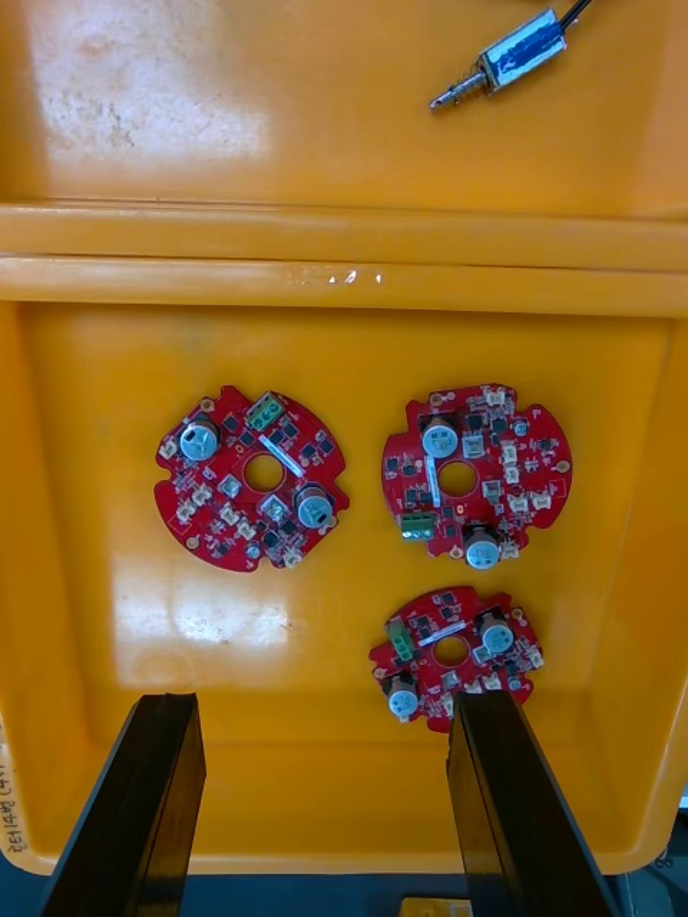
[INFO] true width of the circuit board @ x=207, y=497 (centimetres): 9
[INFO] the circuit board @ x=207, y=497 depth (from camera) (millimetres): 268
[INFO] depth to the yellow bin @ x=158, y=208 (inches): 7
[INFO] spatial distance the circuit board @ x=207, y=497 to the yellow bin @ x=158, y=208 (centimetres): 13
